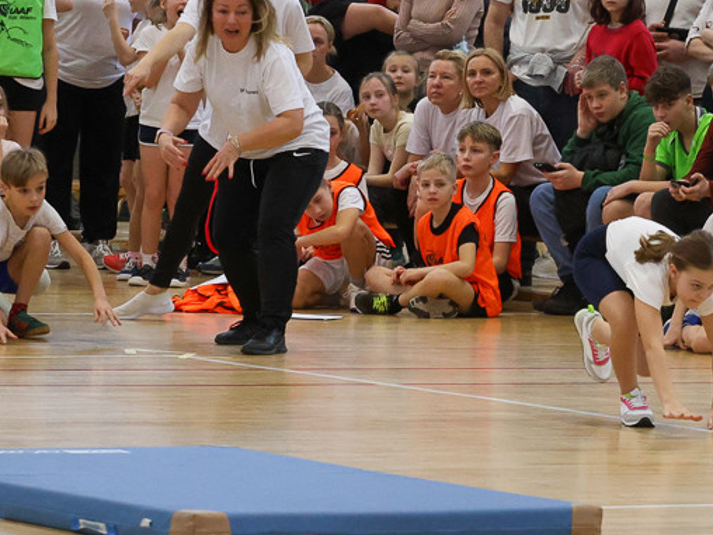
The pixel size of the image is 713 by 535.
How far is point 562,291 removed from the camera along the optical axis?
23.5m

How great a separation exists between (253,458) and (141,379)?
5049 millimetres

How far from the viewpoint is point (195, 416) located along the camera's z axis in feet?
46.1

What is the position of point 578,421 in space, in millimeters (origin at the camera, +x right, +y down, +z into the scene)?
(837, 581, 14642)

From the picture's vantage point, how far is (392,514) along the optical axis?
9499 mm

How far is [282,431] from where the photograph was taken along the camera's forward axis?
1337 cm

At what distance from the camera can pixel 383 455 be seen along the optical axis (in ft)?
40.8

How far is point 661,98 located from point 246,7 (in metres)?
5.28

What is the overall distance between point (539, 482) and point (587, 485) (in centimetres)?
15

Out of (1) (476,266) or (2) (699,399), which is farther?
(1) (476,266)

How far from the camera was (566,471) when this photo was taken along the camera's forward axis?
12241 mm

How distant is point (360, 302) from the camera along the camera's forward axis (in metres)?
22.9

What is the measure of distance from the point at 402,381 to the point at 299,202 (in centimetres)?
120

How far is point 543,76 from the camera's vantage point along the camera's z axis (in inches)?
954

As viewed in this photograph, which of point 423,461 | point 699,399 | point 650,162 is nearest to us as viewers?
point 423,461

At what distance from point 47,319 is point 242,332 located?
2.22 m

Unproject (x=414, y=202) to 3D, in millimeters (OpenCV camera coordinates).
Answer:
(355, -394, 23764)

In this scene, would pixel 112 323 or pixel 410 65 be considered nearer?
pixel 112 323

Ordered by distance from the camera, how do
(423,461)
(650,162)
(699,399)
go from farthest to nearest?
1. (650,162)
2. (699,399)
3. (423,461)

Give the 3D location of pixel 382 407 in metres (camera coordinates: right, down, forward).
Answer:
(0.10, 0.53, 14.81)

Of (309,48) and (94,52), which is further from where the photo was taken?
(94,52)

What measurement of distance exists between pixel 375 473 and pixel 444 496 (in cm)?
72

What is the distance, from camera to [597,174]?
22.5 metres
